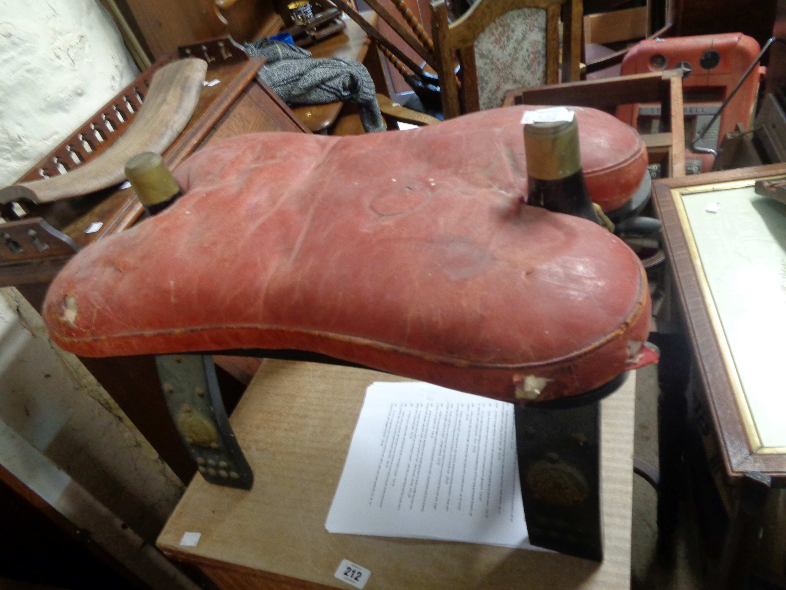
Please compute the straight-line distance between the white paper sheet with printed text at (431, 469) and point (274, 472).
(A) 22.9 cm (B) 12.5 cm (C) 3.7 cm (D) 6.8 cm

A

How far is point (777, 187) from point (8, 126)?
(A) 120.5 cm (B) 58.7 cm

A

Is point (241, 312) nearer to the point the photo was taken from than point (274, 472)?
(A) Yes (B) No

A

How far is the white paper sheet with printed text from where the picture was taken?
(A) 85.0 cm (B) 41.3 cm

A

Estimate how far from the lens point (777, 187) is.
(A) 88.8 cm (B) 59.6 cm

A

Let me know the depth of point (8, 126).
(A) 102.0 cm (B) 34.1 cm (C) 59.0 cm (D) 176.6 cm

A

